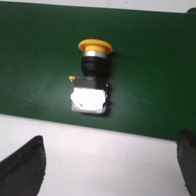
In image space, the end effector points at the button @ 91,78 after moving up.
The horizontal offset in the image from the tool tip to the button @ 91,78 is 2.1 centimeters left.
